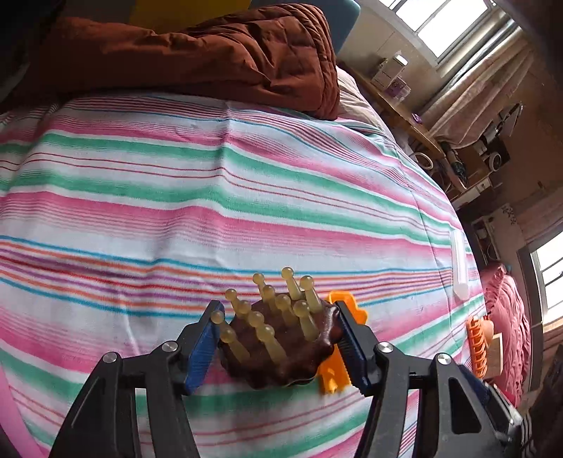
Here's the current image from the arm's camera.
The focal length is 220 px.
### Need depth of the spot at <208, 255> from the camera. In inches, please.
5.1 in from the camera.

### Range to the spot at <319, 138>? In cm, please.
About 24.1 cm from the camera.

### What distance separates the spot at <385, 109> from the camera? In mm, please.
The depth is 607 mm.

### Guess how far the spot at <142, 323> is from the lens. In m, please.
Close to 0.096 m.

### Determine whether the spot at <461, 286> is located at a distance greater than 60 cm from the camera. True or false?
false

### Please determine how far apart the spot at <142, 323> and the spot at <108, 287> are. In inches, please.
Estimated: 1.2 in.

